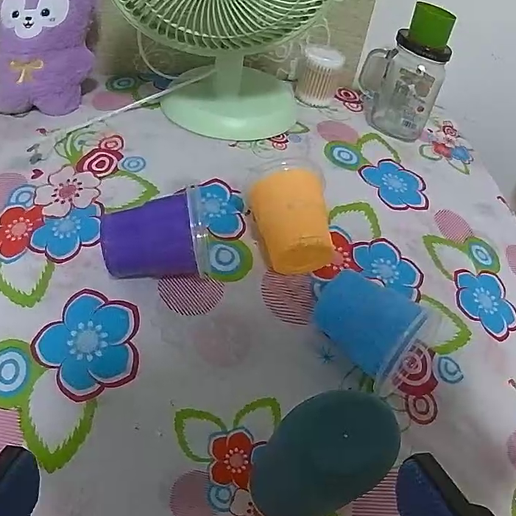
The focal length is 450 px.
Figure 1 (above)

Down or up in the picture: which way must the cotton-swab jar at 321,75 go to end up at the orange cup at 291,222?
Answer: Down
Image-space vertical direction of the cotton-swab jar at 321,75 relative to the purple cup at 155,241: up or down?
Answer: Up
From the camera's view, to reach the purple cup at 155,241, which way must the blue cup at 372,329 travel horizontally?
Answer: Left
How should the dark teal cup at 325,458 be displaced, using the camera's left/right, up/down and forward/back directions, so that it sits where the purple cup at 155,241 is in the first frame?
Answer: Left 9.4 centimetres; up 12.2 centimetres; forward 13.5 centimetres
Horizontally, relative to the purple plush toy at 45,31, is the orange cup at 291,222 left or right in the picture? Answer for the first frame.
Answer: Right
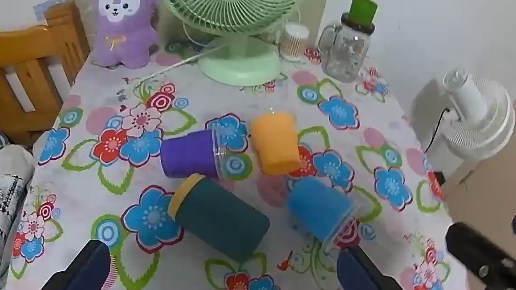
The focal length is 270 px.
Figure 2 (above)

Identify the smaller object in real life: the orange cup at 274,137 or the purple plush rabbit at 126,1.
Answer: The orange cup
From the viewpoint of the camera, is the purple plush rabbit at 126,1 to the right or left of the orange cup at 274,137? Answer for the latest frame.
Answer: Left
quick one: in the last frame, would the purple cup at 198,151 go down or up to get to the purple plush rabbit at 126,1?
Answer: Up
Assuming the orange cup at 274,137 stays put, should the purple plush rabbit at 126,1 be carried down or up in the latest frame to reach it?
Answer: Down
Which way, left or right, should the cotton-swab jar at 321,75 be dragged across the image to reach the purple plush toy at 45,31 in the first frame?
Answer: Left
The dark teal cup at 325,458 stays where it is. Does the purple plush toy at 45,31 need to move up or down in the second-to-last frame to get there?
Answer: Down
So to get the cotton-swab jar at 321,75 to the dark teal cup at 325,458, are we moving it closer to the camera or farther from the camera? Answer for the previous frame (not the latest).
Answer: Closer
